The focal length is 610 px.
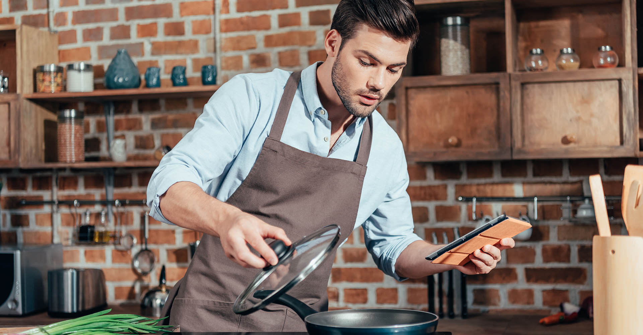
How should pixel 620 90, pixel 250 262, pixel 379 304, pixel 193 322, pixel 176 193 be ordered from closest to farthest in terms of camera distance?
pixel 250 262
pixel 176 193
pixel 193 322
pixel 620 90
pixel 379 304

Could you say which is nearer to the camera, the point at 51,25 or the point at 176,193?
the point at 176,193

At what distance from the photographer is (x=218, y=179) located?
1.45 meters

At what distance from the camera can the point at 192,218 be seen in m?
1.02

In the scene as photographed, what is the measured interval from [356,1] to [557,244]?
1573 mm

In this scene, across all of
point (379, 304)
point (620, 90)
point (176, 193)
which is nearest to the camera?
point (176, 193)

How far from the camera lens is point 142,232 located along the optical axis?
285 cm

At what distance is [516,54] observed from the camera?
2469 millimetres

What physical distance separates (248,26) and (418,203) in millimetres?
1091

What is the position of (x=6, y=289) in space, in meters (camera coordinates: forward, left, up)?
(2.53, 1.31, -0.51)

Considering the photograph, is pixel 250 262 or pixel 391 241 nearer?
pixel 250 262

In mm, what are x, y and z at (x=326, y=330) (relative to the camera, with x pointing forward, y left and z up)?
(830, -7, -222)

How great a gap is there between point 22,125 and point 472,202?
198 cm

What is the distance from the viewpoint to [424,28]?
101 inches

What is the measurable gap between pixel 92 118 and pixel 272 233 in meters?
2.28

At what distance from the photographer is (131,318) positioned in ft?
3.54

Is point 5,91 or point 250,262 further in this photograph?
point 5,91

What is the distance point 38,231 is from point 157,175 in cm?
214

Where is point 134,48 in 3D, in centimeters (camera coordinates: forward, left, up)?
(285, 87, 56)

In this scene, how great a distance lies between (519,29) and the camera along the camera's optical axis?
2498mm

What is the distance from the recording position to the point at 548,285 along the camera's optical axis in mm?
2498

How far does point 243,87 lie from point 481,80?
1153mm

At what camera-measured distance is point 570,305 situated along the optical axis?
7.77 ft
